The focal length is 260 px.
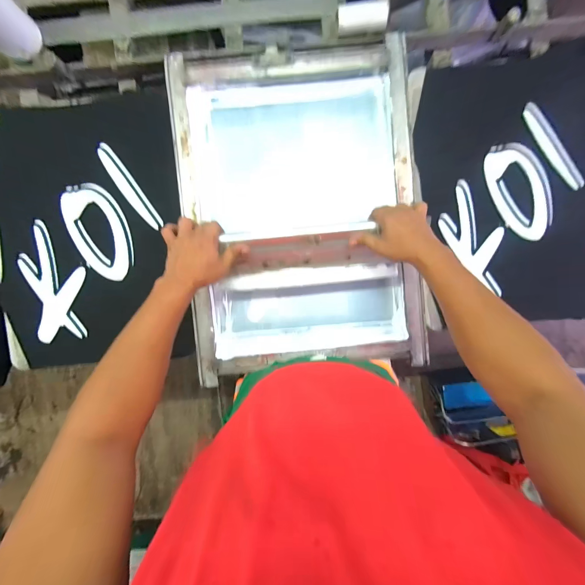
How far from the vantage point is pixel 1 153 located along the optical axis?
1.880 ft

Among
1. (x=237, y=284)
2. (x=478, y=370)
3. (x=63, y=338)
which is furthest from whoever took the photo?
(x=63, y=338)

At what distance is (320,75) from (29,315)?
81.5 centimetres

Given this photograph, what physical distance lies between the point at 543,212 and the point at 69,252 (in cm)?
103.5

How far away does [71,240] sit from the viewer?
58.0 cm

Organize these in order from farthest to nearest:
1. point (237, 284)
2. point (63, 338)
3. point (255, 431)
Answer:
point (63, 338) > point (237, 284) > point (255, 431)

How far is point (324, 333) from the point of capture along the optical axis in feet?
1.91

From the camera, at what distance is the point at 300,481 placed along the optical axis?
0.21 meters

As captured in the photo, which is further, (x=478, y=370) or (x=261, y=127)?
(x=261, y=127)

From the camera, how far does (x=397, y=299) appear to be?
577 mm

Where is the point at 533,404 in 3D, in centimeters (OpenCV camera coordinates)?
(26.6, 12.4, 29.1)

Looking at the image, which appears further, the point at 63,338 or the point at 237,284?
the point at 63,338

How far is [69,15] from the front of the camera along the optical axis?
1.946 feet

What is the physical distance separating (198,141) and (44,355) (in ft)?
1.87

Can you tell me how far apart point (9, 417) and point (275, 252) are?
1.99 meters

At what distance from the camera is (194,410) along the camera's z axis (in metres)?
1.46

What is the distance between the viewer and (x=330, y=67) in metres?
0.54

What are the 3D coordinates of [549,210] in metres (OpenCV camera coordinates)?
(0.555, -0.176, 0.570)

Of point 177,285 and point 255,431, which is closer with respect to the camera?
point 255,431

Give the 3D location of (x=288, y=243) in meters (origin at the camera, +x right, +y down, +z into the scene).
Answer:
(-0.007, -0.089, 0.477)

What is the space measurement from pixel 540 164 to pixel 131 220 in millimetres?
893

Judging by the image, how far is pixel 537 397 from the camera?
0.29m

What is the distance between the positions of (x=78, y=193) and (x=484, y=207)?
87.7cm
